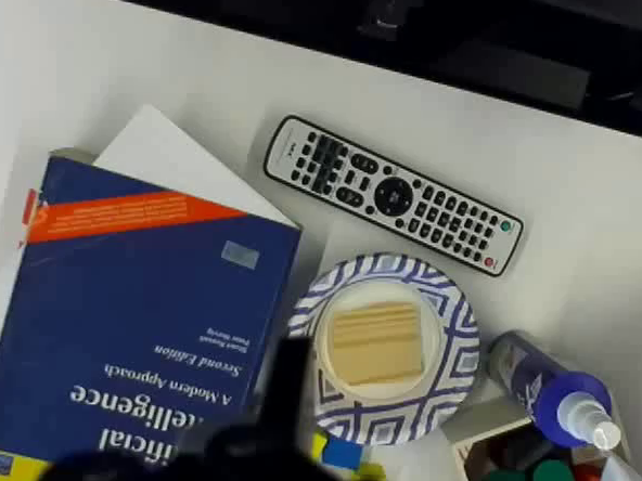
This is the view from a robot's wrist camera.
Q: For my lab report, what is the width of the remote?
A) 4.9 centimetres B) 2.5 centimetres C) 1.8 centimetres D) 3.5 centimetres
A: A
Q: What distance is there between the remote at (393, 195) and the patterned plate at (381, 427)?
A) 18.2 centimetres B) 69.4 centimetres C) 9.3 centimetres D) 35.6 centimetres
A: A
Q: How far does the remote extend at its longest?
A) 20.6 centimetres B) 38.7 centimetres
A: A
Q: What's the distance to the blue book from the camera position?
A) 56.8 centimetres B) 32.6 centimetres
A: A
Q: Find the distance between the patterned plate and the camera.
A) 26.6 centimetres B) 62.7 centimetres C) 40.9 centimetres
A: B
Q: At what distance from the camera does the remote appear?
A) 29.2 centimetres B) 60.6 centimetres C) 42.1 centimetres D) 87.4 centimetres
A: B
